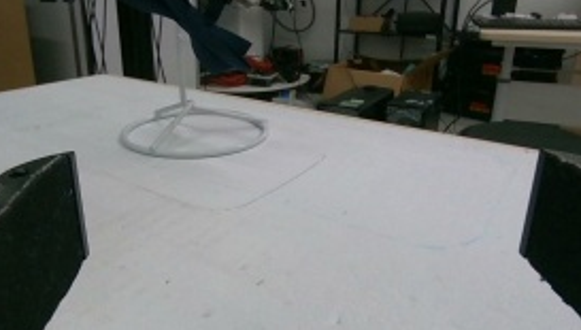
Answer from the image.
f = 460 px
Next, the distance between the spot at pixel (452, 101) and the spot at pixel (528, 86). Report lengths in centimetres.
Roughly 111.0 cm.
distance camera the spot at pixel (254, 205)
Report lengths in centimetres.
30.2 cm, roughly.
Give me the range from the camera to the spot at pixel (384, 158). Report lengths in centimetres.
Estimated at 38.6 cm.
Compute the depth of the spot at pixel (152, 243) in camera coordinates. Report lengths in centimetres.
Estimated at 25.6 cm.
Check whether the spot at pixel (452, 101) lies at a greater depth than the spot at pixel (528, 86).
Yes.
How far do you reckon the spot at pixel (405, 30) is from the spot at pixel (384, 158)? Report lengths in centimetres.
About 280.8 cm, straight-line.
